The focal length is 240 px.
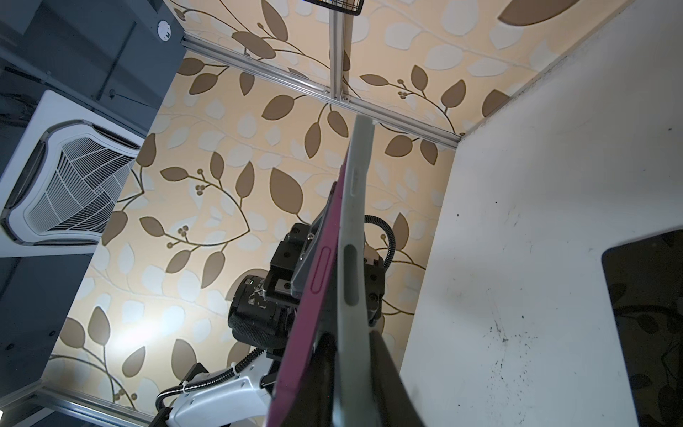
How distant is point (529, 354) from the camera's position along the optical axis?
0.297 metres

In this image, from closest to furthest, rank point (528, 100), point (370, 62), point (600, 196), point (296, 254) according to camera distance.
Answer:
point (296, 254)
point (600, 196)
point (528, 100)
point (370, 62)

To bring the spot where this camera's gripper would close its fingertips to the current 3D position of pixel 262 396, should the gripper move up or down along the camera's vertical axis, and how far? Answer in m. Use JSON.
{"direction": "down", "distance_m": 0.156}

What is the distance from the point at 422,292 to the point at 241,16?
0.841m

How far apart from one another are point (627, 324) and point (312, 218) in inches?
26.18

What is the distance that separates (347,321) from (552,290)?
334 mm

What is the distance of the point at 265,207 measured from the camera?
75.7cm

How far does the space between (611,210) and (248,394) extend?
1.490 feet

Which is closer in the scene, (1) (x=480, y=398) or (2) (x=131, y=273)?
(1) (x=480, y=398)

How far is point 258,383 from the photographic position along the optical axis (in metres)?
0.284

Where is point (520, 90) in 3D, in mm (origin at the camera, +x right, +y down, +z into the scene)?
(369, -239, 519)

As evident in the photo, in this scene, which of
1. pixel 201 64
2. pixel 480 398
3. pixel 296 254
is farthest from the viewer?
pixel 201 64

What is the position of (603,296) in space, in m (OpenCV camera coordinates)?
(0.255, 0.083, 0.240)

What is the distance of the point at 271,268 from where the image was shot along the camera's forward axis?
21.1 centimetres

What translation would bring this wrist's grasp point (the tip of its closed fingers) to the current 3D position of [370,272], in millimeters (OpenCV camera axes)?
(20, 5, 127)

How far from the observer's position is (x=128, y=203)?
73.1cm

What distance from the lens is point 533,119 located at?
0.434 meters

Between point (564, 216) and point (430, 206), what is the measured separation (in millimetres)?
481

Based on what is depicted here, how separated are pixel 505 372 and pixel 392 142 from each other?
0.645 m

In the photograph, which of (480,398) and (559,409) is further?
(480,398)

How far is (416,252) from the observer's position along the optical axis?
2.522ft

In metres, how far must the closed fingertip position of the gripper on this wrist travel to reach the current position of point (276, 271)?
0.132

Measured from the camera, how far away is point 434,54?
0.534 m

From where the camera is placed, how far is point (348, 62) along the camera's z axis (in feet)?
2.114

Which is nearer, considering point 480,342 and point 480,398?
point 480,398

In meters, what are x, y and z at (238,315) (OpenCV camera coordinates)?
(-0.120, 0.109, 0.256)

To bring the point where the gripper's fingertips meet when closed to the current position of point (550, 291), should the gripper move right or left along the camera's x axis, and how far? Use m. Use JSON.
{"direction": "right", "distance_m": 0.250}
